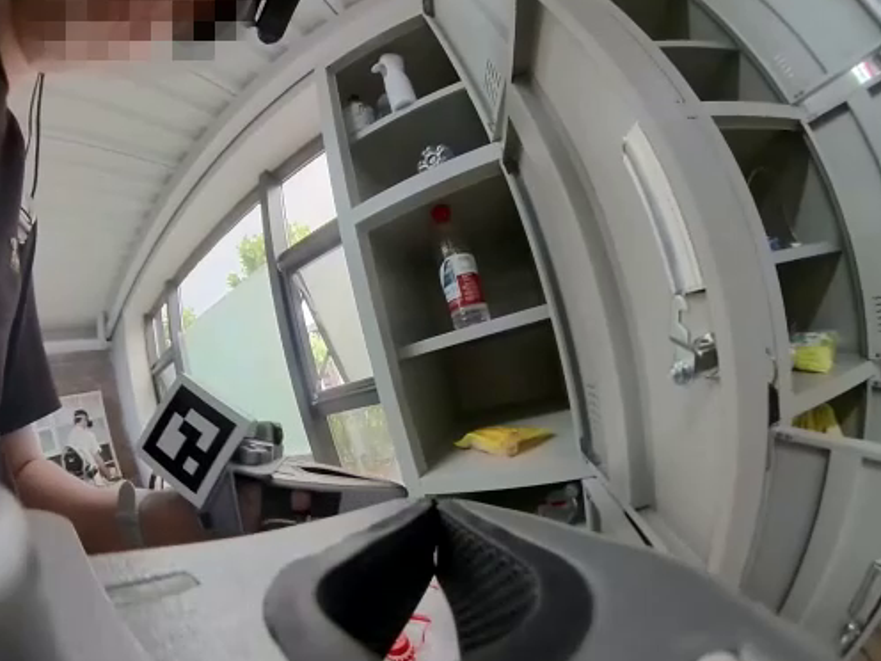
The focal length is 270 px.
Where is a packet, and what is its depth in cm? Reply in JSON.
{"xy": [505, 441], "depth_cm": 40.0}
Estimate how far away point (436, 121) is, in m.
0.432
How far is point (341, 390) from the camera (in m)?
1.366
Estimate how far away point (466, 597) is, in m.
0.081
